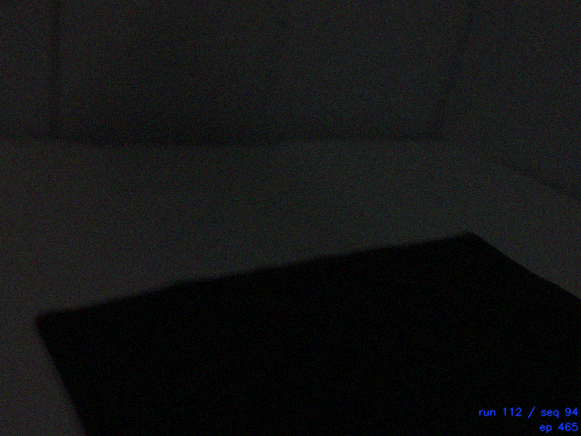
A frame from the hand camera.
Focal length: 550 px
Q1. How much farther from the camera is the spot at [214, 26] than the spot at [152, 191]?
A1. 154mm

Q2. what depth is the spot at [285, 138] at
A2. 975mm

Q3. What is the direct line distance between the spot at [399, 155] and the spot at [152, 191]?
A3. 489mm

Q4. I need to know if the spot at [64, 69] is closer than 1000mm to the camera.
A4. Yep

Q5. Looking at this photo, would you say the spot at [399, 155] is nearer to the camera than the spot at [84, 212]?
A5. Nope

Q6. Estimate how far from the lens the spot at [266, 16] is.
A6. 857mm

